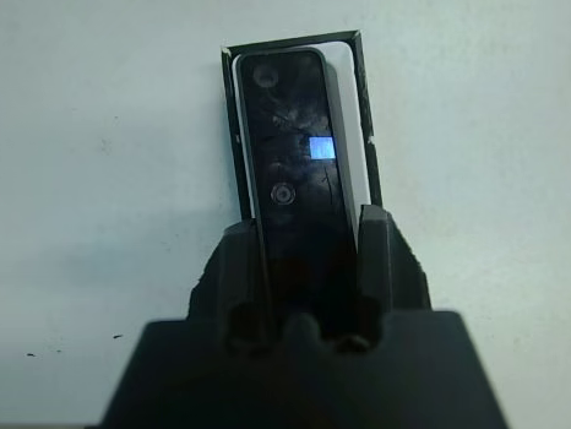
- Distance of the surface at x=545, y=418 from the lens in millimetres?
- 135 mm.
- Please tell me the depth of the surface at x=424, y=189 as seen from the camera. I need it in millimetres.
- 144 mm.
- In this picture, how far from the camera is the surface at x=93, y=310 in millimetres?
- 151 mm.
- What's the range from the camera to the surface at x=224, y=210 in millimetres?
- 149 mm.
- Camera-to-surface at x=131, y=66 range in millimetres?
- 156 mm.
